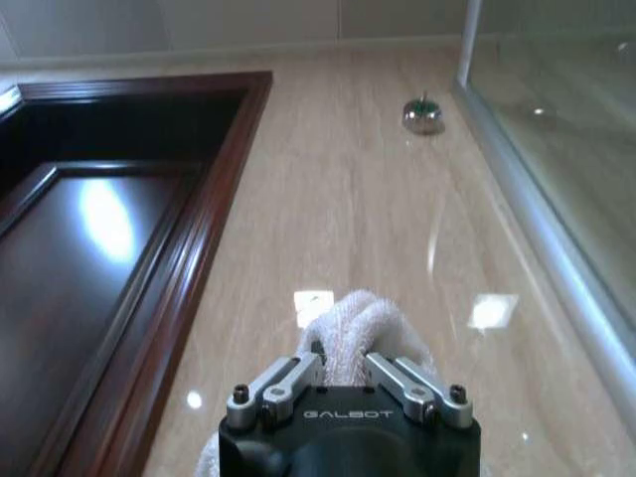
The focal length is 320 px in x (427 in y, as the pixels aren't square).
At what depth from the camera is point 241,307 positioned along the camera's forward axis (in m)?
0.50

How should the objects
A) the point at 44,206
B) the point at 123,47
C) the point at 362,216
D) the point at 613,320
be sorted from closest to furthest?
the point at 613,320, the point at 362,216, the point at 44,206, the point at 123,47

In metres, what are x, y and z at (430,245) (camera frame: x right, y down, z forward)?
(0.190, 0.002, 0.547)

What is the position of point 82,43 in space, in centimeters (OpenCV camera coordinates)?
(-91.6, -58.7, 124.3)

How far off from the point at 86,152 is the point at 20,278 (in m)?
0.46

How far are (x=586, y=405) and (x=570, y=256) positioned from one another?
160 millimetres

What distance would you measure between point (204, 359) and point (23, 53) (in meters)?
1.48

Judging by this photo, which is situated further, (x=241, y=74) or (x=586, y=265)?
(x=241, y=74)

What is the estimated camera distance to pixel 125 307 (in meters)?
0.64

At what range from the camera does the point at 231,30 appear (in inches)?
47.04

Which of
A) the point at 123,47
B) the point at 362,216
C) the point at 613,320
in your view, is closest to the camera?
the point at 613,320

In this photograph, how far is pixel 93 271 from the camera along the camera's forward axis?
2.341 ft

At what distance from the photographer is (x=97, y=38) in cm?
123.2

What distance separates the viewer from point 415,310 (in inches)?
18.69

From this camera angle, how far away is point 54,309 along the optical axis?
65.4cm

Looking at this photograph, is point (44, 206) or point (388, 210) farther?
point (44, 206)

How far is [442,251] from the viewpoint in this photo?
537 mm

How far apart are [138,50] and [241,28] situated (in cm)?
42.0

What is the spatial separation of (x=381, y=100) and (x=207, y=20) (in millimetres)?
722

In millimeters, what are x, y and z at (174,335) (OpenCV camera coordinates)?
(-200, 94, 445)

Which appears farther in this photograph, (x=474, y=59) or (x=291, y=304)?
(x=474, y=59)

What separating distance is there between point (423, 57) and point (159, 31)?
3.195 ft

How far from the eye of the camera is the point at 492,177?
64.9 centimetres
